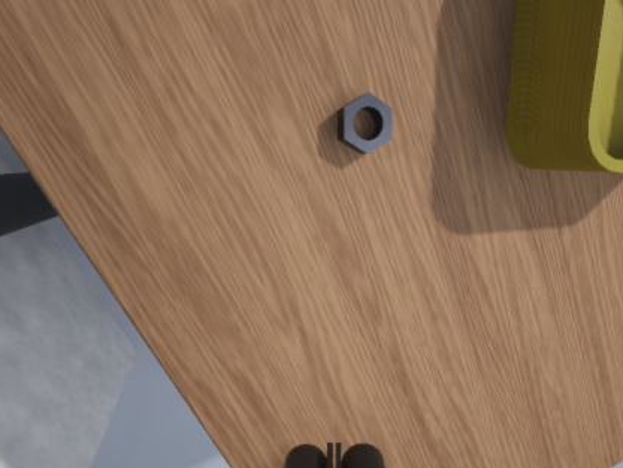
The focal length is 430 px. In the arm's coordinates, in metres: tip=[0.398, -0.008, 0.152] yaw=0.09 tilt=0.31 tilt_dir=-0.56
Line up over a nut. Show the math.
Nut: at (378, 120)
Going straight down, the gripper lands at: (283, 327)
Offset right in the image ~ 0.055 m
Offset up in the image ~ 0.115 m
Image right, in the arm's axes = (cos(yaw), sin(yaw)) = (cos(0.09), sin(0.09)) = (0.996, 0.090)
Image up, in the arm's axes = (-sin(yaw), cos(yaw)) = (-0.090, 0.996)
Move = offset right * image right + offset up * image up = 0.055 * (0.996, 0.090) + 0.115 * (-0.090, 0.996) = (0.044, 0.119) m
Goal = tip + move = (0.398, -0.008) + (0.044, 0.119) = (0.442, 0.111) m
Distance to move = sqrt(0.044**2 + 0.119**2) = 0.127 m
Lined up to begin with (within 0.02 m)? 0.127 >= 0.02, so no
